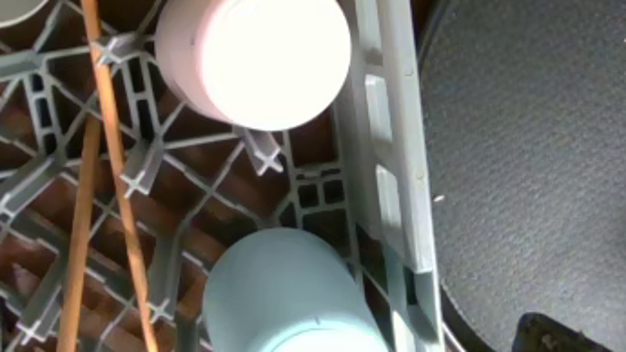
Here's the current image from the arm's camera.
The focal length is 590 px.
Depth reading at the spot at pixel (49, 202), in metres? Return JSON. -> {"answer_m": 0.303}
So how far away from us is the spot at pixel (550, 40) in this picture, in metres? Return JSON. -> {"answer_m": 0.331}
Is the distance from the camera to the spot at pixel (548, 234) smaller than the distance from the camera to the spot at pixel (403, 35)? Return JSON. -> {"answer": false}
What distance separates the spot at pixel (430, 173) from the camera, in metres? Return JSON. -> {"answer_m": 0.337}
Quick check: how far is the spot at pixel (550, 40) from the spot at pixel (403, 35), in metres? Return JSON. -> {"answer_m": 0.149}
Let me know the depth of the spot at pixel (501, 107). Give it in metres. Return JSON. -> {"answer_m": 0.335}
